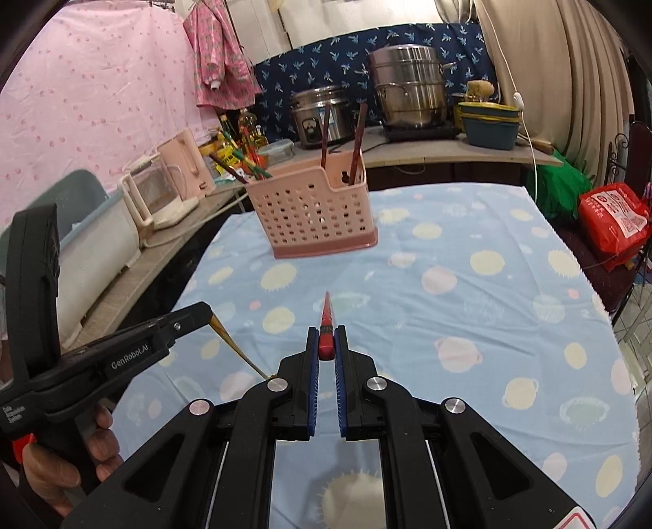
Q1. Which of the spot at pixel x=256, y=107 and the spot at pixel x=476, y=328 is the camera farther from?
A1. The spot at pixel x=256, y=107

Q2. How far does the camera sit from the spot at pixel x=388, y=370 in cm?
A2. 23.1 cm

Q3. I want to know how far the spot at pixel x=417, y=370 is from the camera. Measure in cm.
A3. 22.3 cm

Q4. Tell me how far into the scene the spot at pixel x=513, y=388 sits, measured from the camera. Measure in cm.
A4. 17.0 cm

